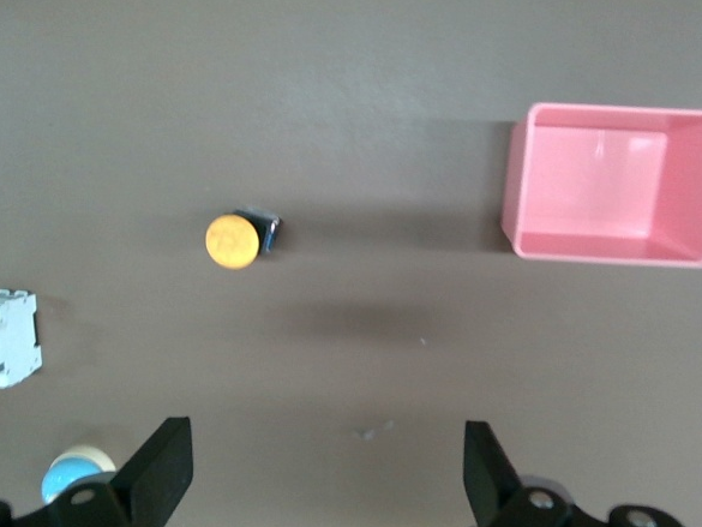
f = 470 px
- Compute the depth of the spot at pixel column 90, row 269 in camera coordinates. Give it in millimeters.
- The depth of the spot at pixel column 90, row 269 is 435 mm.
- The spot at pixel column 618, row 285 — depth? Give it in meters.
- From the lens, the spot at pixel column 618, row 285 is about 0.409 m away.
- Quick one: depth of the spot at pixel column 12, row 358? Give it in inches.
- In this image, the depth of the spot at pixel column 12, row 358 is roughly 16.5 in.
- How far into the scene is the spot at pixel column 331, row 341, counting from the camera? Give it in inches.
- The spot at pixel column 331, row 341 sits 17.2 in from the camera.
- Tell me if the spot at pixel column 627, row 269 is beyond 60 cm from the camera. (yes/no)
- No
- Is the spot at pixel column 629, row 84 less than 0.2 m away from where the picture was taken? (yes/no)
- No
